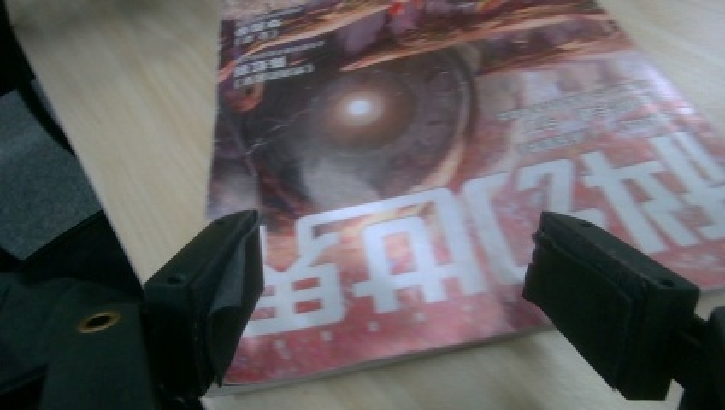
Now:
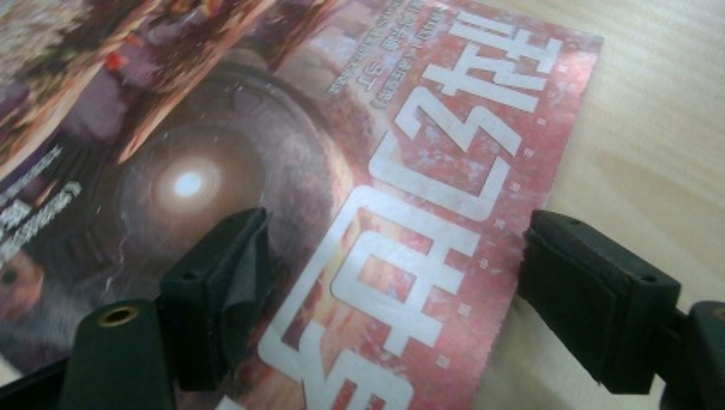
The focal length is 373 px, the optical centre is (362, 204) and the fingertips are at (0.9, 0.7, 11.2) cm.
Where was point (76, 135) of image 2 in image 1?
[337, 41]
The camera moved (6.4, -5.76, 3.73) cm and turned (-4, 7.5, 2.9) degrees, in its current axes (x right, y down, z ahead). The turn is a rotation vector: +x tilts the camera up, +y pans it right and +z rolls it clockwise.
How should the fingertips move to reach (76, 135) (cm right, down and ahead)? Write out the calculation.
Match in image 1: (337, 41)
Lens distortion: small
Without the rotation = (337, 41) rotated by (4, -7.5, -2.9) degrees = (276, 8)
Parallax in x = 276 - 76 = 200 px
Pixels from centre = 276 - 362 = -86 px
Depth = (focal length * move right - pixels from centre * move ahead) / parallax = (373 * 6.4 - (-86) * 3.73) / 200 = (2387.2 - (-320.78)) / 200 = 2707.98 / 200 = 13.5 cm
Right of the camera ≈ -10.5 cm
Down from the camera ≈ -2.5 cm
Offset = (right, down, depth) - fingertips = (-10.5, -2.5, 13.5) - (0.9, 0.7, 11.2) = (-11.4, -3.2, 2.3) cm
Would closing now pinch that exact spot? no
